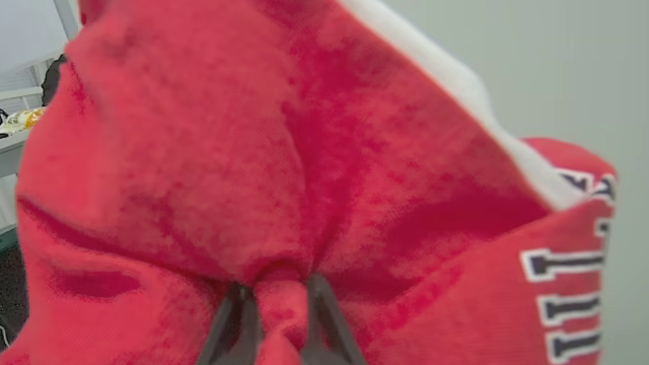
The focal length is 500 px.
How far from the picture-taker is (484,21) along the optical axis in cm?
54.6

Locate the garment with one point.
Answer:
(269,170)

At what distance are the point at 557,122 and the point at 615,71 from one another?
2.65 inches

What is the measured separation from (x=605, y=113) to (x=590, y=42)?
0.07 m

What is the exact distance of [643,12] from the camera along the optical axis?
49.9cm

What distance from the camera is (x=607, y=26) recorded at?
51.1cm

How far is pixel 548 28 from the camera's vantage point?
1.732 feet

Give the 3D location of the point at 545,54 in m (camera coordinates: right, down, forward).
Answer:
(0.221, -0.127, 0.534)

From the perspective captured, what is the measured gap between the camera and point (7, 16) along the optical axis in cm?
98.3

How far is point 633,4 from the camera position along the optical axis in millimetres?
501

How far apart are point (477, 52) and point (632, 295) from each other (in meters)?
0.32

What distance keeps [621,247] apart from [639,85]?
6.65 inches

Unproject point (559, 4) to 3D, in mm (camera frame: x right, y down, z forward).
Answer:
(226, -170, 520)

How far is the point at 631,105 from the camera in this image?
51.9 cm

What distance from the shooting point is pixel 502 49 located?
54.6 cm
